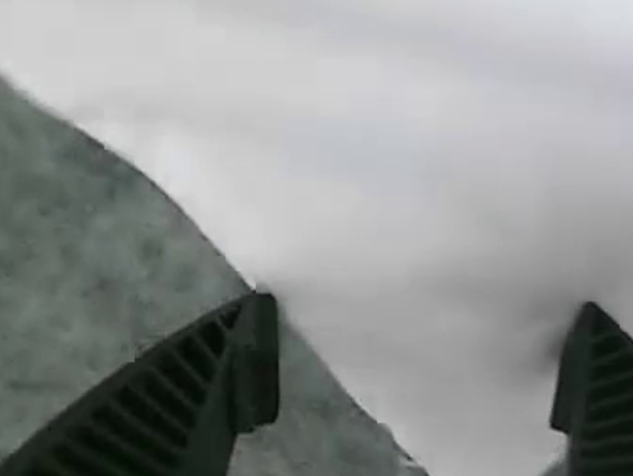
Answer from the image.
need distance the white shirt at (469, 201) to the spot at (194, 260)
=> It comes to 44 mm.
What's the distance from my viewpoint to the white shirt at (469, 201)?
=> The depth is 116 mm.
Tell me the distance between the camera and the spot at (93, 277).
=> Approximately 140 mm.
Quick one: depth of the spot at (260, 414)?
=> Roughly 124 mm from the viewpoint.
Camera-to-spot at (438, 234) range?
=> Somewhere near 120 mm.
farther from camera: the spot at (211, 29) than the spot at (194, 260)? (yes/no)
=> No
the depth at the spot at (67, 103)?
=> 122 mm or so.
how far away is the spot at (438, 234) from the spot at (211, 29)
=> Just about 42 mm.
